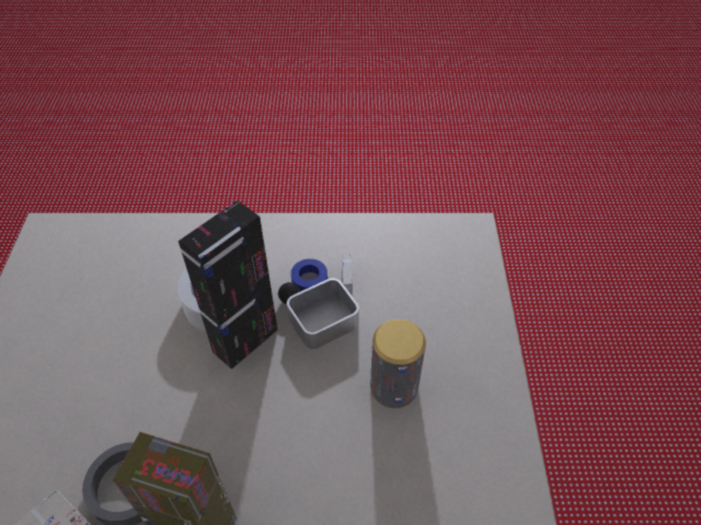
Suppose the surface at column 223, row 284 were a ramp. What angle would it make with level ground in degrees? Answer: About 90°.
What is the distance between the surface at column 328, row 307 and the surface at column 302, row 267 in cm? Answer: About 8 cm.
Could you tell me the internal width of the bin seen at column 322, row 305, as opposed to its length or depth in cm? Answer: About 7 cm.
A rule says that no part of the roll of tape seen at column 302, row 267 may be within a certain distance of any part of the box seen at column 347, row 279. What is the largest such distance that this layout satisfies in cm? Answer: About 2 cm.
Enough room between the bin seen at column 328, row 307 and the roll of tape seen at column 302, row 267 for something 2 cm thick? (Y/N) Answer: N.
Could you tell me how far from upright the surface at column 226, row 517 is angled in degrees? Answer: About 0°.
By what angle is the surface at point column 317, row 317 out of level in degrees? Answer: About 0°.
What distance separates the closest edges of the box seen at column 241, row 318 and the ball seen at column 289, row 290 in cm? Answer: About 3 cm.
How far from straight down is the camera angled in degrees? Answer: About 40°.
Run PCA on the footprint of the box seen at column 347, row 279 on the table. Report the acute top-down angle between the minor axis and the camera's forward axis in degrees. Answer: About 88°.
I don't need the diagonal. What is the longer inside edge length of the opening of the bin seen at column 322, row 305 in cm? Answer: About 8 cm.
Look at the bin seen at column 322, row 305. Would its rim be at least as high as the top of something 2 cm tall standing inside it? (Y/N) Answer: Y.
